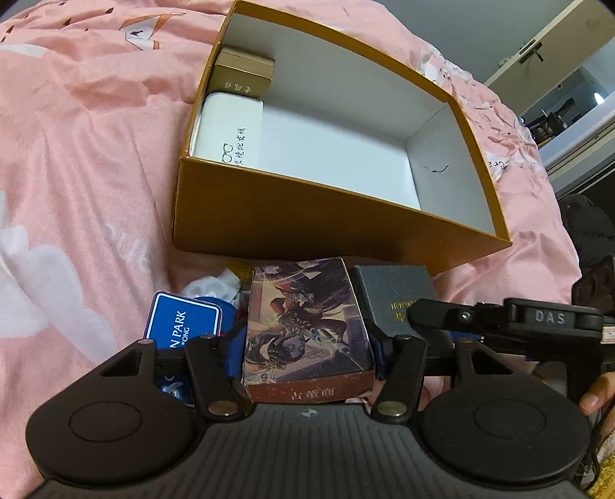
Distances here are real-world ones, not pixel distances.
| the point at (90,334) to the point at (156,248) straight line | 7.4 centimetres |
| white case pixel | (227,127) |
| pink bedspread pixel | (88,161) |
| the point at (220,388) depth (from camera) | 6.9 centimetres |
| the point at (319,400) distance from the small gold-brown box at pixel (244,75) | 27.3 centimetres |
